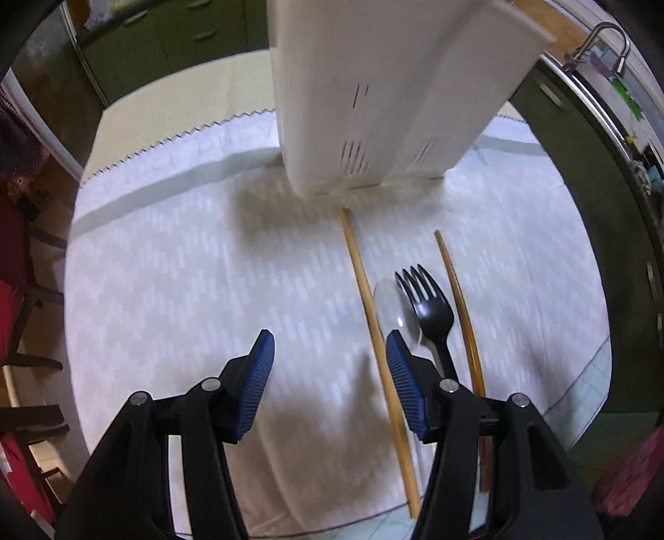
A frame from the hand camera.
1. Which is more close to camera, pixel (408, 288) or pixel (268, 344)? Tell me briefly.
It looks like pixel (268, 344) is nearer.
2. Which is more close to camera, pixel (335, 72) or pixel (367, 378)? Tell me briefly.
It looks like pixel (335, 72) is nearer.
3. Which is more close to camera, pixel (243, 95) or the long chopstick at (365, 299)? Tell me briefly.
It looks like the long chopstick at (365, 299) is nearer.
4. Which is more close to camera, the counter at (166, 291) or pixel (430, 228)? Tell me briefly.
It looks like the counter at (166, 291) is nearer.
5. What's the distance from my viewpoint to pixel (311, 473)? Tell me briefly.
Its depth is about 4.9 inches.
